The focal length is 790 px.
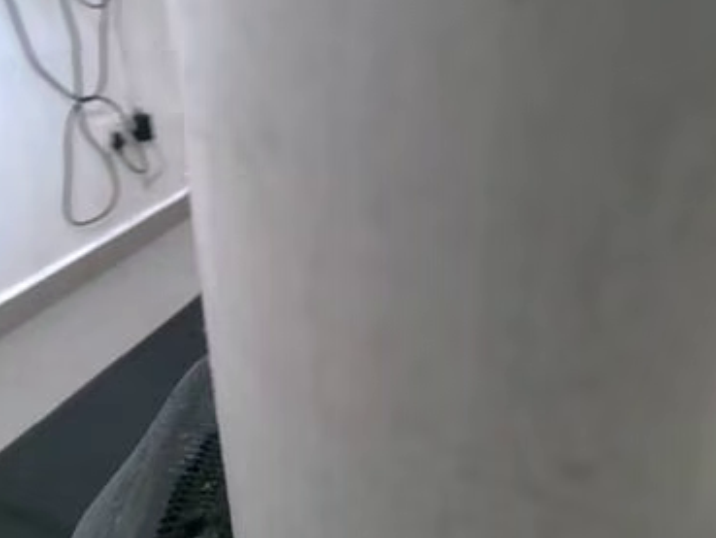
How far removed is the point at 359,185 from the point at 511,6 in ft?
0.04

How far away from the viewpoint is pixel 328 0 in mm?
43

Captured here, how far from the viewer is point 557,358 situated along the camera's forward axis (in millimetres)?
49

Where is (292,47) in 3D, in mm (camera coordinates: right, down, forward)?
(-4, -13, 45)

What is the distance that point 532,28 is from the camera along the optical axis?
0.132 ft

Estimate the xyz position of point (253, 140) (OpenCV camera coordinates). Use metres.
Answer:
(-0.007, -0.008, 0.049)

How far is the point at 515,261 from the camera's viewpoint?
0.150ft

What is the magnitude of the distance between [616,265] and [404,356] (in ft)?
0.05

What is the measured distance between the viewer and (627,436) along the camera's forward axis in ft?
0.17

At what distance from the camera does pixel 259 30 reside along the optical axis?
0.05m

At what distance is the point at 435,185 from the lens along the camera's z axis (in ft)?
0.15

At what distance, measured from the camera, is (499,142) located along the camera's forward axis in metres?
0.04

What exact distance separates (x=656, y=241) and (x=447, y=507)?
0.077 feet

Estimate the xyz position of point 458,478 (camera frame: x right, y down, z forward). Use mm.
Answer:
(7, 14, 53)

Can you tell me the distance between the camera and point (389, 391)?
0.05 m

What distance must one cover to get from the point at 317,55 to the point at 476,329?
0.062 feet
